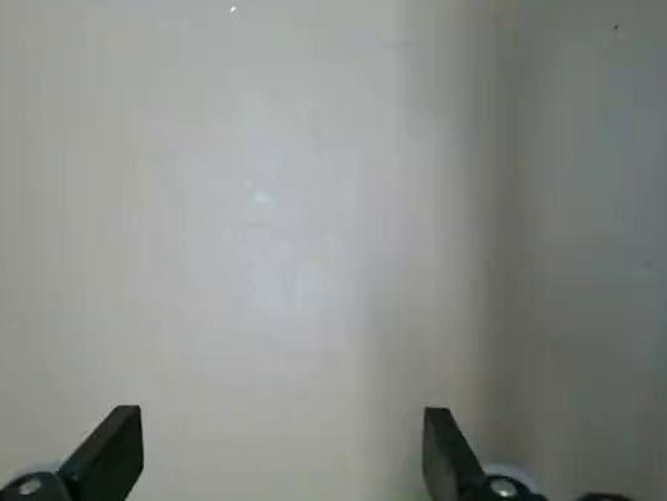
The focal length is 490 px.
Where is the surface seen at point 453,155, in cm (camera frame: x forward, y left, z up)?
(47.2, -11.4, 9.1)

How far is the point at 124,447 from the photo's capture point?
0.417 feet

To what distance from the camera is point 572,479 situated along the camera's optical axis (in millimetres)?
565

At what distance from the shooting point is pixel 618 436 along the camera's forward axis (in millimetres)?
544

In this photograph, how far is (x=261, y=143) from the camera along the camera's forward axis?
1.588 ft

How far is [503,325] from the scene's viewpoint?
519mm

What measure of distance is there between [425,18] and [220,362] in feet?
1.37

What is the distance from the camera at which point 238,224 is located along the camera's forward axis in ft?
1.68

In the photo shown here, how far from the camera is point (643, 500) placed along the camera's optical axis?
56.1 centimetres

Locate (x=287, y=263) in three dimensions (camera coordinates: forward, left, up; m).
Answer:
(0.519, 0.049, -0.013)

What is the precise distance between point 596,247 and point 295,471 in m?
0.43

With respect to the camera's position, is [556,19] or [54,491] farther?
[556,19]

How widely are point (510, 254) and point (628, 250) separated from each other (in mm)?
110

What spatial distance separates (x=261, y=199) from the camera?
0.50 meters

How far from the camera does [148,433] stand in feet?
1.98

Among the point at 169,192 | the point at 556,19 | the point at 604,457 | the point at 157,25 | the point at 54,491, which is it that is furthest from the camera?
the point at 604,457

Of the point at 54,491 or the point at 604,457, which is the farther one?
the point at 604,457

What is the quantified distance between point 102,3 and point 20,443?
0.57 metres

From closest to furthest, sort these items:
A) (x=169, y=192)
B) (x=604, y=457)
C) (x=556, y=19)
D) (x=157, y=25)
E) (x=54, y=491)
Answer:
(x=54, y=491) → (x=556, y=19) → (x=157, y=25) → (x=169, y=192) → (x=604, y=457)

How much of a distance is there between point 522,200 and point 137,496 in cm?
60.5

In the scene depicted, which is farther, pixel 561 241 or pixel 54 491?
pixel 561 241

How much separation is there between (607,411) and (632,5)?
15.78 inches

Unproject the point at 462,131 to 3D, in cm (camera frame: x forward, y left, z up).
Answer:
(46.5, -12.1, 11.2)
